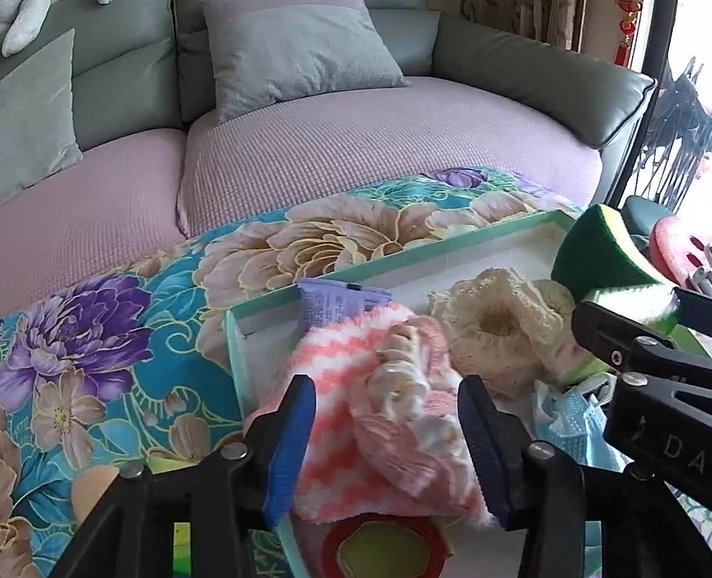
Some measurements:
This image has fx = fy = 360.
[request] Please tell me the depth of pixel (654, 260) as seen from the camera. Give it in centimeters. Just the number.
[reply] 32.3
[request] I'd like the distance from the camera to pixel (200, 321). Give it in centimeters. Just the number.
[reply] 25.1
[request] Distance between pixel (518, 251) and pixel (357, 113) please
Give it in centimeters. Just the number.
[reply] 40.6
